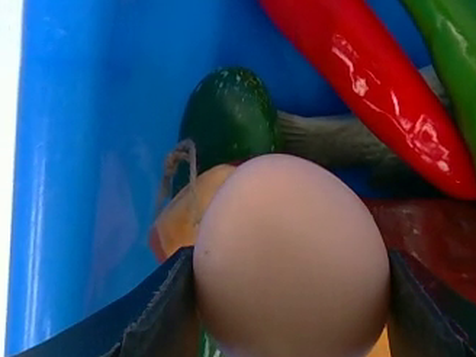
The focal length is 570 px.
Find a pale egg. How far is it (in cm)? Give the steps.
Pixel: (292, 276)
Opposite edges: (195, 271), (389, 271)
Apparent size = 389 - 195 = 194 px
True size ≈ 4.5 cm
Distance = focal length × true size / apparent size = 570 × 4.5 / 194 = 13.2 cm
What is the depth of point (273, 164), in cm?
13.6
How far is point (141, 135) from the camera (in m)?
0.240
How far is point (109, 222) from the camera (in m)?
0.244
